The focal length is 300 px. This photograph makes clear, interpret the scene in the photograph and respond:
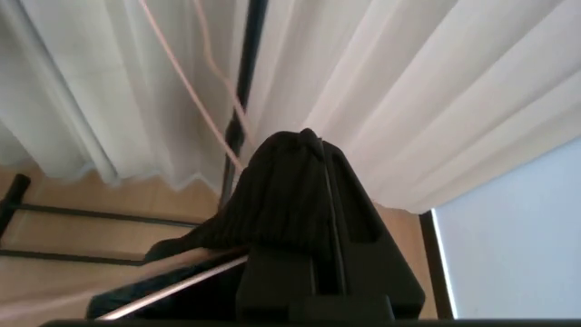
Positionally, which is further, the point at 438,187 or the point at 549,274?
the point at 438,187

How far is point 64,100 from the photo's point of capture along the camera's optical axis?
2.455 feet

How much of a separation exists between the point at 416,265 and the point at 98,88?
1425 millimetres

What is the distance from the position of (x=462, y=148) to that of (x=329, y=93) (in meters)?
0.520

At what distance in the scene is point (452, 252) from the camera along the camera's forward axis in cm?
128.0

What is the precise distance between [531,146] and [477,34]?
1.826 feet

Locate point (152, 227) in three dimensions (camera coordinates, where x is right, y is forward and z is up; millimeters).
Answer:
(-540, 1155, -248)

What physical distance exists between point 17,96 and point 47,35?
1.052 ft

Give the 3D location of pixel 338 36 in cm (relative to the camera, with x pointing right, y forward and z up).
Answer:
(10.2, 61.5, 26.7)

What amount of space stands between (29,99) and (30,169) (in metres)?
0.469

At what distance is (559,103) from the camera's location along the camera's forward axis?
753 millimetres

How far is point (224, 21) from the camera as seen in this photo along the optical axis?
0.595 m

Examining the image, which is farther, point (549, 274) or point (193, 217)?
point (193, 217)

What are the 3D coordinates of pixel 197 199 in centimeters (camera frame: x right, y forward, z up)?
(-39.3, 126.3, -15.0)

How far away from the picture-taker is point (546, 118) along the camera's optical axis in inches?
32.02

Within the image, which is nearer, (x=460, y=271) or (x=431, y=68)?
(x=431, y=68)

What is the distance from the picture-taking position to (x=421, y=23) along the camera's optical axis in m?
0.581

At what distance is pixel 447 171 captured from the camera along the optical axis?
1.097 metres

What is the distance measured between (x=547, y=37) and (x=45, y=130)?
4.423 ft

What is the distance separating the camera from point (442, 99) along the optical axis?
2.510 feet

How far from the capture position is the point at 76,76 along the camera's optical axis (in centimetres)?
70.3

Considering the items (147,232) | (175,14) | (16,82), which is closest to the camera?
(175,14)

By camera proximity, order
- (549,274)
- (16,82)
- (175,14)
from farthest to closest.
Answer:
(549,274) → (16,82) → (175,14)
